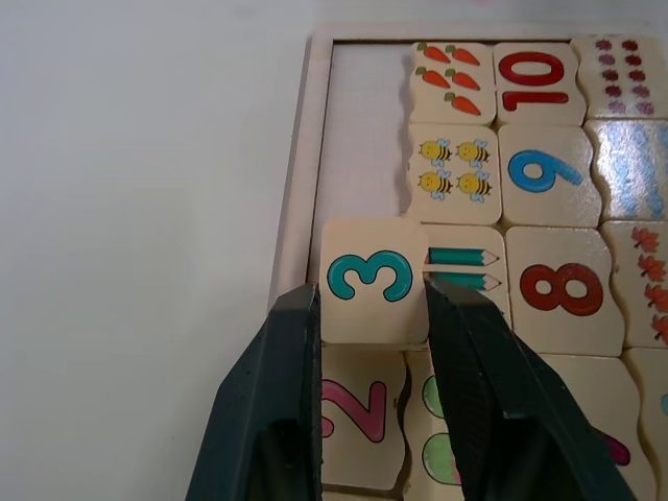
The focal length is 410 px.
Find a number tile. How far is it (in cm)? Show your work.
Position in the image: (537, 88)
Opposite edges: (496, 84), (575, 84)
Apparent size = 575 - 496 = 79 px
Physical size ≈ 2.6 cm
Depth = focal length · physical size / apparent size = 410 · 2.6 / 79 = 13.5 cm
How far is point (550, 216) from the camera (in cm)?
11.8
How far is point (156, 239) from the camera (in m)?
0.129
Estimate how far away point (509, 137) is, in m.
0.129
